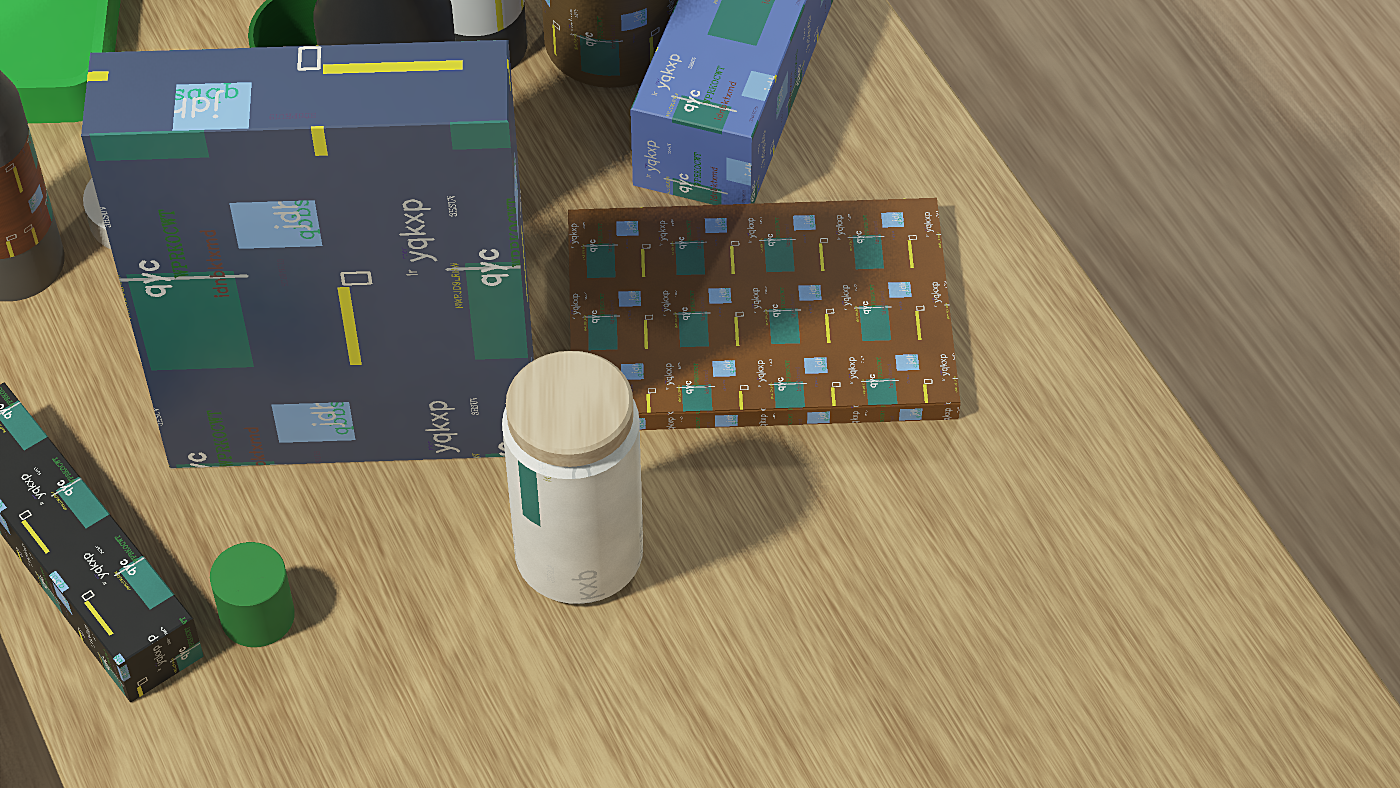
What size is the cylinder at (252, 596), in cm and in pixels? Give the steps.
Actual size ≈ 5.7 cm
Edges: (239, 543), (265, 645)
Size in the image = √((265 - 239)² + (645 - 543)²) = 105 px
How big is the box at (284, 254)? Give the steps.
Actual size ≈ 20.9 cm
Edges: (114, 261), (524, 246)
Size in the image = √((524 - 114)² + (261 - 246)²) = 410 px
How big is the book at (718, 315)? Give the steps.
Actual size ≈ 22.0 cm
Edges: (570, 321), (949, 308)
Size in the image = √((949 - 570)² + (321 - 308)²) = 379 px
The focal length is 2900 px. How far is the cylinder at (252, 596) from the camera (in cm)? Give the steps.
Depth = focal length × actual size / size in the image = 2900 × 5.7 / 105 = 157.4 cm
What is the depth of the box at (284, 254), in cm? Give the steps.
Depth = focal length × actual size / size in the image = 2900 × 20.9 / 410 = 147.8 cm
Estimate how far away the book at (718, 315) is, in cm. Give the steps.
Depth = focal length × actual size / size in the image = 2900 × 22.0 / 379 = 168.3 cm
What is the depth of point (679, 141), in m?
1.71
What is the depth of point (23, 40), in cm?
182.2
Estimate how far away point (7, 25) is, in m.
1.83
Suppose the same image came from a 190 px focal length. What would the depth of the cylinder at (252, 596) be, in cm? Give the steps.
Depth = focal length × actual size / size in the image = 190 × 5.7 / 105 = 10.3 cm
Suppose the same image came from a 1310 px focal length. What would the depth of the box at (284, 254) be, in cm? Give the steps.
Depth = focal length × actual size / size in the image = 1310 × 20.9 / 410 = 66.8 cm
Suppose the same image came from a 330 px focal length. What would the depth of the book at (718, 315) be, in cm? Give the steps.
Depth = focal length × actual size / size in the image = 330 × 22.0 / 379 = 19.2 cm
